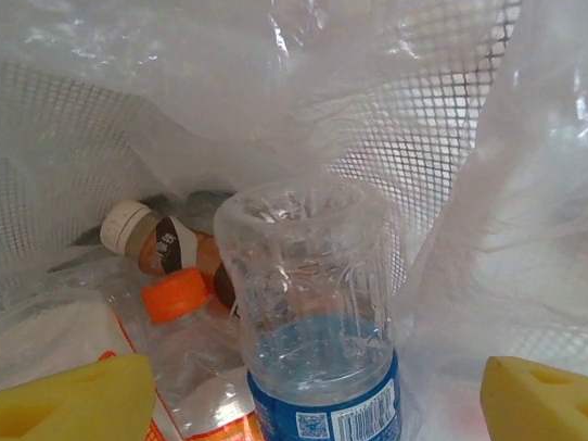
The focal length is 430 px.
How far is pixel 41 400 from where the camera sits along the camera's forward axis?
0.07m

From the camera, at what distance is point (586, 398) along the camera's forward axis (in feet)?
0.23

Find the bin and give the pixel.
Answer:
(444, 120)

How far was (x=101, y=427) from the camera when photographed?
0.07 m

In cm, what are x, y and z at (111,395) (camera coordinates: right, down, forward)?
(-3.3, 3.1, 7.8)

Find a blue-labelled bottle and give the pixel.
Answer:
(319, 327)

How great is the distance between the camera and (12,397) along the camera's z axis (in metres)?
0.07

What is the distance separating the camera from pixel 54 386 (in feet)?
0.25

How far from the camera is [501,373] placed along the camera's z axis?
85 mm

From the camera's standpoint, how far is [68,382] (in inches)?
3.08

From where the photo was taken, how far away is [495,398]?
3.40 inches
